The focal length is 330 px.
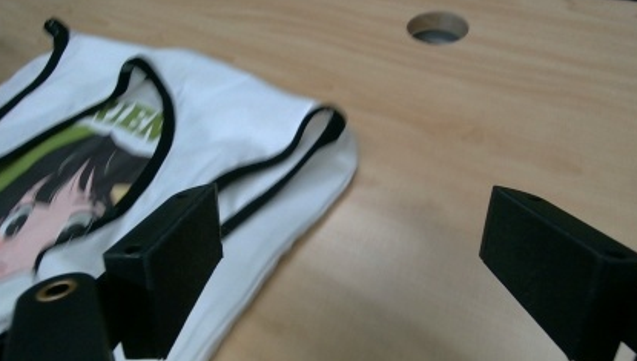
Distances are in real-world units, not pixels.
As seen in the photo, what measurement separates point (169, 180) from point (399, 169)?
0.145 meters

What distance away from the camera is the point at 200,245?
85mm

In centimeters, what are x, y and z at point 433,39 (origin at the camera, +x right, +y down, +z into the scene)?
(9.8, -12.0, 28.2)

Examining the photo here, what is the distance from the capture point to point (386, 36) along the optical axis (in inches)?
11.00

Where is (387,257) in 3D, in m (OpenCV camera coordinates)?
(0.035, 0.039, 0.170)

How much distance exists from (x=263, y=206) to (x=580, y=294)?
0.153 metres

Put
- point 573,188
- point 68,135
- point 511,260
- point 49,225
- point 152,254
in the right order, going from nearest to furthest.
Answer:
point 152,254 < point 511,260 < point 573,188 < point 49,225 < point 68,135

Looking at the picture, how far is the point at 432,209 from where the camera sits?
0.182m

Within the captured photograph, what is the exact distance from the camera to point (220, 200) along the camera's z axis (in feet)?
0.654

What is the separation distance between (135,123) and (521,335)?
0.894 feet

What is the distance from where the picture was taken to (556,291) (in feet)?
0.237

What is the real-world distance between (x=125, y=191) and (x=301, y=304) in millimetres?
138

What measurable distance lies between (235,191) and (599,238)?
0.173 meters

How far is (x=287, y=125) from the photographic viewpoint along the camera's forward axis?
0.219m

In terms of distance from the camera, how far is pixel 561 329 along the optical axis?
0.072 m

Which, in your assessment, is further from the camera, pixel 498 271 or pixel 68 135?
pixel 68 135

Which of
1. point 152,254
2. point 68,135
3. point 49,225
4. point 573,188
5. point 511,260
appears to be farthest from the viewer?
point 68,135

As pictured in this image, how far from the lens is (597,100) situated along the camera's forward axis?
0.211 m

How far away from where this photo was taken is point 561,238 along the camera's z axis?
0.071 metres

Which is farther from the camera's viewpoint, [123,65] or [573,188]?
[123,65]

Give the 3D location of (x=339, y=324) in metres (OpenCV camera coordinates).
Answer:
(0.010, 0.067, 0.154)

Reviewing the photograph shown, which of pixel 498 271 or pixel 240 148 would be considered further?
pixel 240 148

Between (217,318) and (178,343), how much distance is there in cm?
2.0
